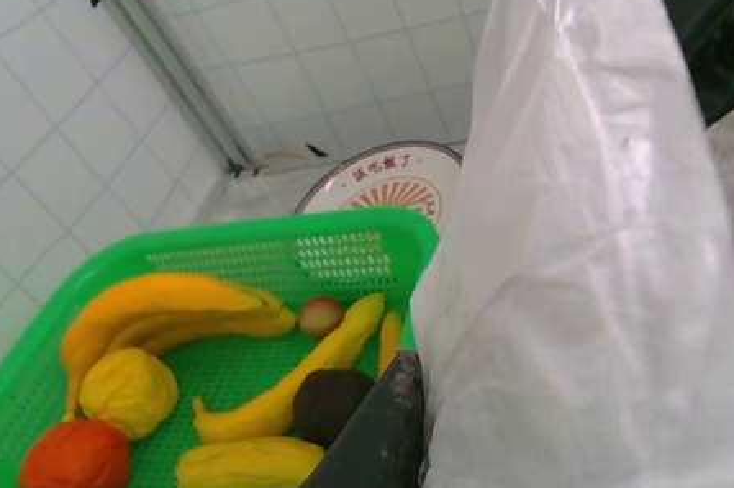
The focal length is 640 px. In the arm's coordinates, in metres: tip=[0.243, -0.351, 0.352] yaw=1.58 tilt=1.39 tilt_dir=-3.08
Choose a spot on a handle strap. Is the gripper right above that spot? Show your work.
Handle strap: at (597, 257)
Going straight down, the gripper lands at: (472, 384)
Gap right in the image ≈ 0.024 m
Gap up in the image ≈ -0.010 m, ignoring height (the point only appears above the landing spot because of the viewpoint)
Image right, in the arm's axes = (cos(yaw), sin(yaw)) = (cos(1.58), sin(1.58)) = (-0.009, 1.000)
Image up, in the arm's axes = (-sin(yaw), cos(yaw)) = (-1.000, -0.009)
Move = gap right · image right + gap up · image up = 0.024 · (-0.009, 1.000) + (-0.010) · (-1.000, -0.009) = (0.010, 0.024) m
Target = tip + move = (0.243, -0.351) + (0.010, 0.024) = (0.253, -0.327) m
Distance to move = √(0.010² + 0.024²) = 0.026 m
Lined up (within 0.02 m)? 0.026 ≥ 0.02, so no
